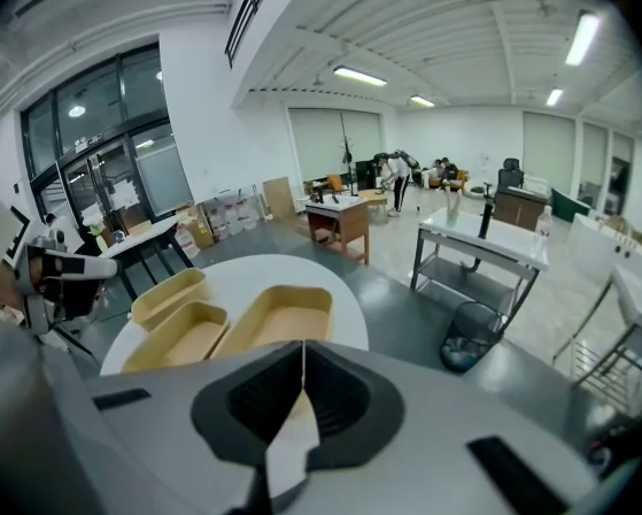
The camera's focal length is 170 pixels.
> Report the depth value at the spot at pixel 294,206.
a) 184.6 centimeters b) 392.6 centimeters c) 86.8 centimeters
b
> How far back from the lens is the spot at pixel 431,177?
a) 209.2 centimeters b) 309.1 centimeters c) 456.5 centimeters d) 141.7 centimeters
c
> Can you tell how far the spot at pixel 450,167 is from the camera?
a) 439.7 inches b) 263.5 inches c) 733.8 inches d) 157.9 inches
d
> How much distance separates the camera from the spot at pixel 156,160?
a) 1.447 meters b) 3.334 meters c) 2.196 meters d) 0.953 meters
c
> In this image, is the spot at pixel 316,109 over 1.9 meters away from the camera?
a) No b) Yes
b
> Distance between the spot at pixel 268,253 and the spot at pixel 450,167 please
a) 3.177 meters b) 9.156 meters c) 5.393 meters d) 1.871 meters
c
